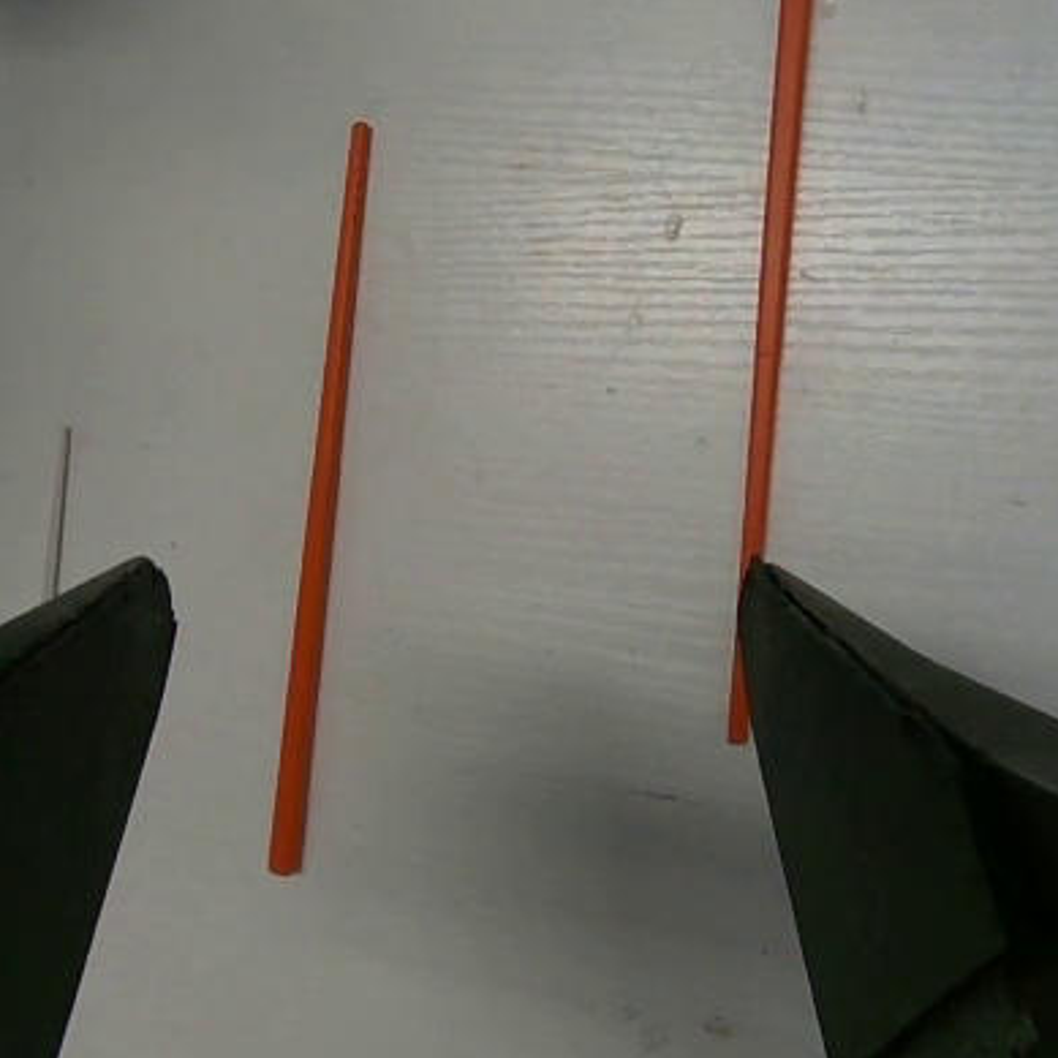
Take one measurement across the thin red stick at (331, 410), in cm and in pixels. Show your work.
True size ≈ 18.9 cm
Opposite edges: (283, 875), (361, 123)
Size in the image = √((361 − 283)² + (875 − 123)²) = 756 px
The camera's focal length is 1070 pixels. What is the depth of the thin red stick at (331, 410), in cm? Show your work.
Distance from the camera = focal length × true size / size in the image = 1070 × 18.9 / 756 = 26.8 cm
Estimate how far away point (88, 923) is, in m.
0.122
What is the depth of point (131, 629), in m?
0.134
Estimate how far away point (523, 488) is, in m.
0.252
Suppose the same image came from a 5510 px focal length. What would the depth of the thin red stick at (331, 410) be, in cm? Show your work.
Distance from the camera = focal length × true size / size in the image = 5510 × 18.9 / 756 = 137.7 cm
